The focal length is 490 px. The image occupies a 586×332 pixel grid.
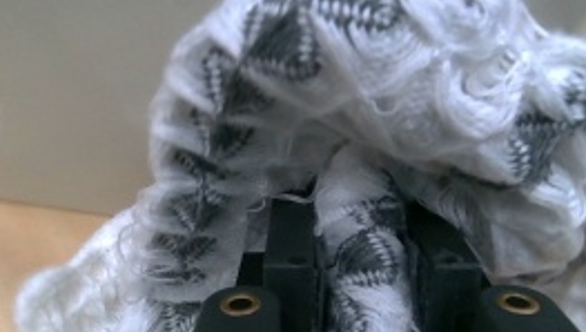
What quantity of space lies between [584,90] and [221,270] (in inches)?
2.74

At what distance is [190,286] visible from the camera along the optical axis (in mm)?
92

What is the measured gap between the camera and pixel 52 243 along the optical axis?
0.134 metres

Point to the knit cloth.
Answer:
(420, 114)

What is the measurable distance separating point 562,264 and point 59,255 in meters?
0.123

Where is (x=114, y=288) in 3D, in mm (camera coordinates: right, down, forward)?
(-35, 24, 95)

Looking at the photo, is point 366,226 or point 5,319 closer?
point 366,226

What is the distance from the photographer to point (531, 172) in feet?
0.252

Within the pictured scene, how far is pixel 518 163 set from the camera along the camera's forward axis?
0.249 feet

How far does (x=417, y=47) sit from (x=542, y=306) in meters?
0.041

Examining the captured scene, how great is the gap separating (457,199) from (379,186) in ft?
0.047

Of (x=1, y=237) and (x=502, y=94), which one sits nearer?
(x=502, y=94)

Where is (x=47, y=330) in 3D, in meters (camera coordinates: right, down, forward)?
(-0.049, 0.033, 0.096)

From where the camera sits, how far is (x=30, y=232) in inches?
5.33

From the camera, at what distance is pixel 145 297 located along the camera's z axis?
0.092 metres

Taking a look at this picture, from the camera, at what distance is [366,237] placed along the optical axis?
0.268 ft

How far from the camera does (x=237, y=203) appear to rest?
87 mm
